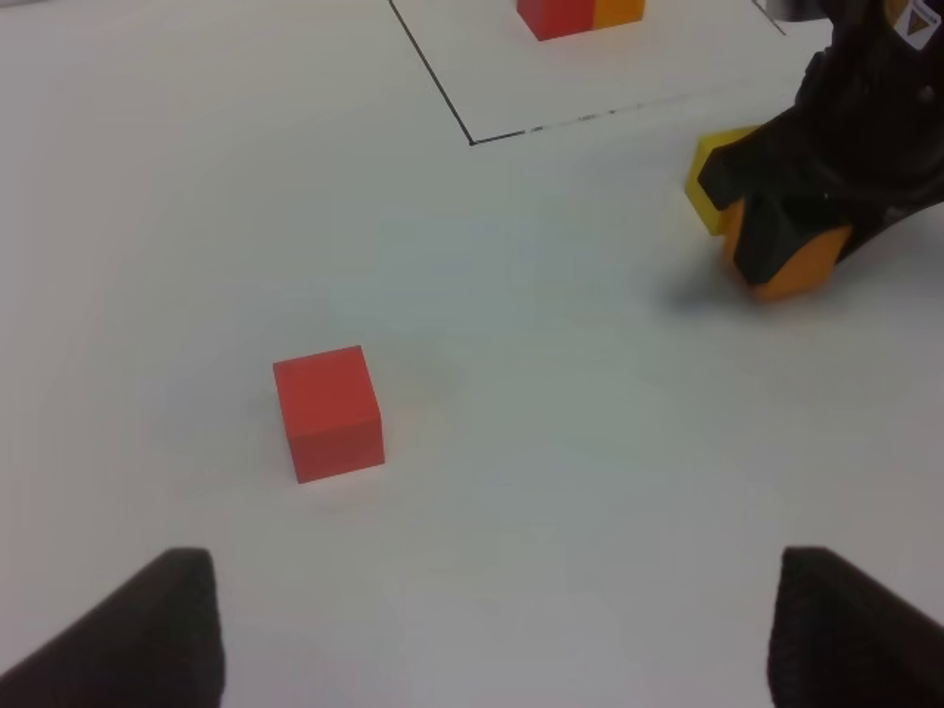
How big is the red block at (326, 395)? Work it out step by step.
True size: about 5.4 cm
Edge pixels: (317, 354), (344, 472)
Size in pixels = sqrt((344 - 317)^2 + (472 - 354)^2) = 121 px
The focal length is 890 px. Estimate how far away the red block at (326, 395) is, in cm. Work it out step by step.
Distance = focal length * true size / size in pixels = 890 * 5.4 / 121 = 39.7 cm
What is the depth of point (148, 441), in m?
0.41
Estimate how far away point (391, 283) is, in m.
0.48
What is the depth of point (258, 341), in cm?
45.1
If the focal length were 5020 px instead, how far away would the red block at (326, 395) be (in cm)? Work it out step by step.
Distance = focal length * true size / size in pixels = 5020 * 5.4 / 121 = 224.0 cm
